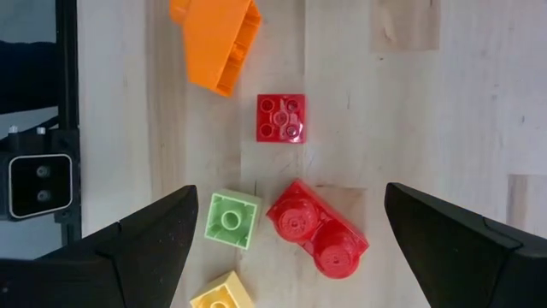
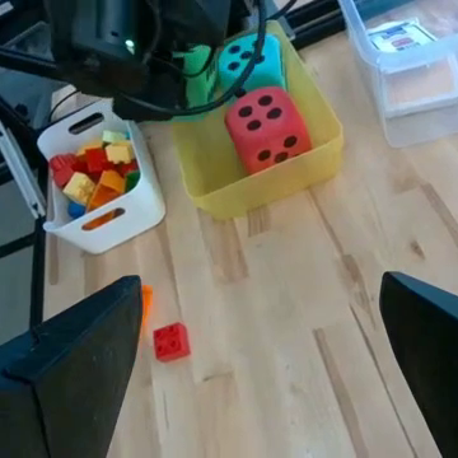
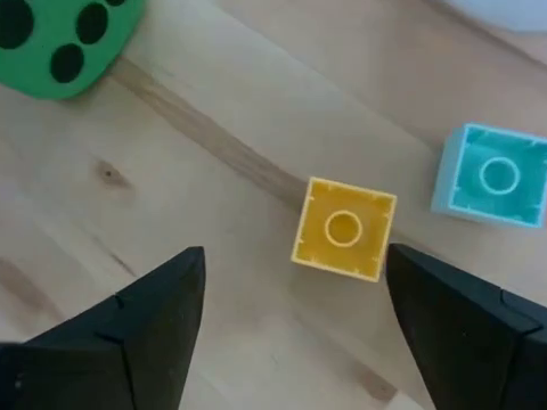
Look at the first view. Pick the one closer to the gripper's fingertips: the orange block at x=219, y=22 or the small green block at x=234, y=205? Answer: The small green block.
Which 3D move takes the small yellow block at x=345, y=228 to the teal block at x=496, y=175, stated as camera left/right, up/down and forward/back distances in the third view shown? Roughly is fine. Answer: Right by 2 inches, up by 1 inch, back by 0 inches.
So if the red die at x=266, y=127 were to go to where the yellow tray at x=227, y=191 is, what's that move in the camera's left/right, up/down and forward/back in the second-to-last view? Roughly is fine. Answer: Left by 2 inches, down by 3 inches, forward by 0 inches.
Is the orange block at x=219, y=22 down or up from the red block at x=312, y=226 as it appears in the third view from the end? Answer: Up.
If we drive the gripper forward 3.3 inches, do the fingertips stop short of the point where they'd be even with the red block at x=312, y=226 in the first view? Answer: No.
